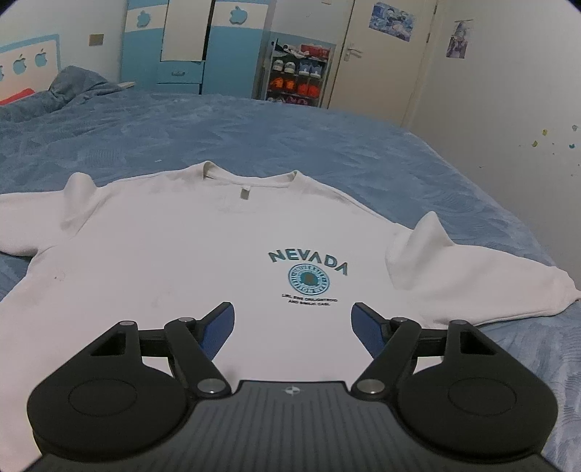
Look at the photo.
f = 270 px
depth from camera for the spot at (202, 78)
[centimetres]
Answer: 163.9 centimetres
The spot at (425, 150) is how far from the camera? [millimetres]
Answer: 823 millimetres
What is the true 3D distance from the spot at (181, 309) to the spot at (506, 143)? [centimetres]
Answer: 178.4 centimetres
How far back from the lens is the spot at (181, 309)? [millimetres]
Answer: 232 millimetres
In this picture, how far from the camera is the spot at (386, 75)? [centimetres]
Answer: 204.7 centimetres
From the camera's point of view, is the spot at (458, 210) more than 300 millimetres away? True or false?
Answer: true
